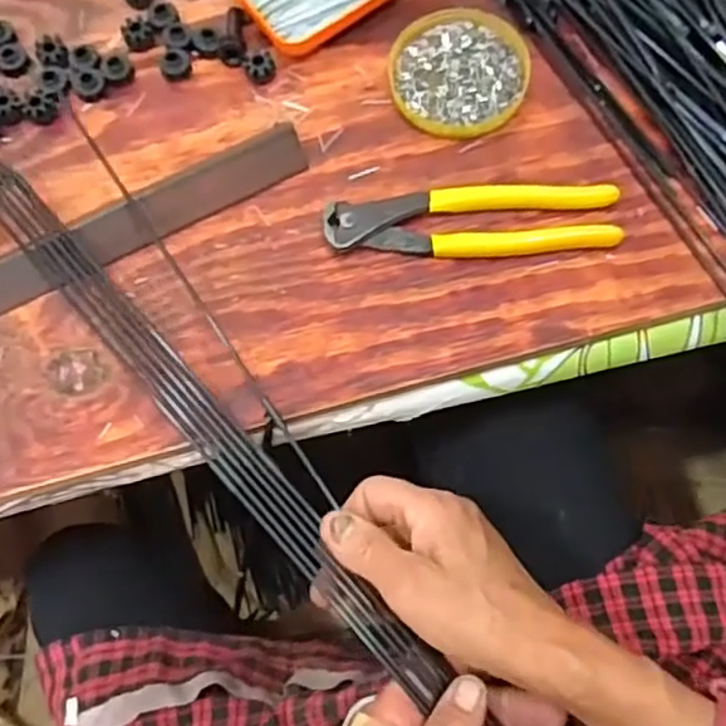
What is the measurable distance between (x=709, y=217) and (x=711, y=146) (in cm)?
4.2

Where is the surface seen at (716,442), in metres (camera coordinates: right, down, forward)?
(0.559, 0.127, 1.194)

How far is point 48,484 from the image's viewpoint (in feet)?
1.35

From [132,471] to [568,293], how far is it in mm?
267

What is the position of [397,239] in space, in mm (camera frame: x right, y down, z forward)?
(20, -70, 444)

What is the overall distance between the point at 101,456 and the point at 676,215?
0.35 m

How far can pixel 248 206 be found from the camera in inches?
18.15

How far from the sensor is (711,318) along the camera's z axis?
0.45 meters

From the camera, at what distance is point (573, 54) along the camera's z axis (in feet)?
1.59

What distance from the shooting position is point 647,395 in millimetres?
1267

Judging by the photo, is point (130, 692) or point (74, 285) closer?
point (74, 285)

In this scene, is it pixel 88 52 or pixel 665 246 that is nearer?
pixel 665 246

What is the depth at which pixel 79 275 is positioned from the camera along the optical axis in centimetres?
43.3

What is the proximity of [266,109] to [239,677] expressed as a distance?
36.7cm

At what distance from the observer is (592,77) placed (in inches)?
18.85

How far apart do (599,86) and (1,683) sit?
847mm

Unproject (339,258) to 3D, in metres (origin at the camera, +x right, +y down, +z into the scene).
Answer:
(-0.013, -0.059, 0.446)

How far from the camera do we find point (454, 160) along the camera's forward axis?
18.38 inches

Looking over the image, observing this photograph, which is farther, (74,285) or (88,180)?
(88,180)

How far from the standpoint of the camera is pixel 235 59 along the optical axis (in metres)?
0.49

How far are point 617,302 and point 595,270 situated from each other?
0.02m
